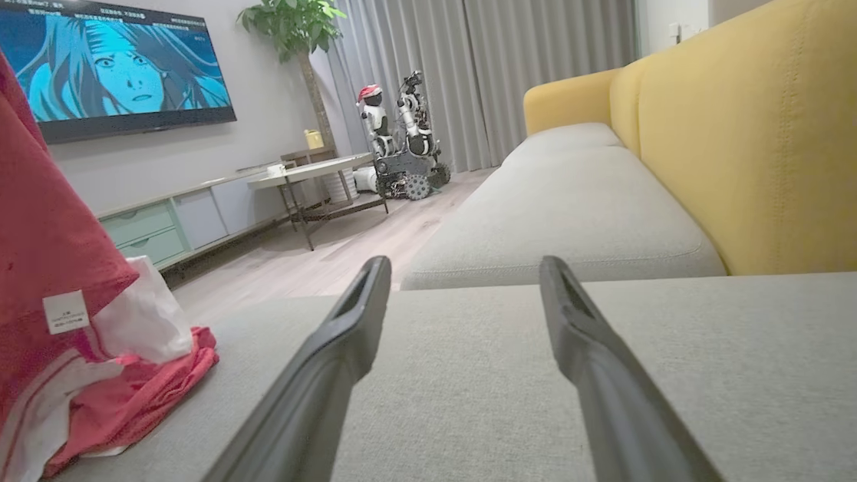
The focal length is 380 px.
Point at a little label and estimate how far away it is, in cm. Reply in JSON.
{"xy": [67, 311], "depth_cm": 31.3}
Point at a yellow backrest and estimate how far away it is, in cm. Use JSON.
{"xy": [773, 121], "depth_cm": 46.4}
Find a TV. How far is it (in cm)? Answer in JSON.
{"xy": [115, 67], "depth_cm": 205.7}
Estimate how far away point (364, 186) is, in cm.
373.0
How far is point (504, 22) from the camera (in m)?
3.389
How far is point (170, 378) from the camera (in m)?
0.377
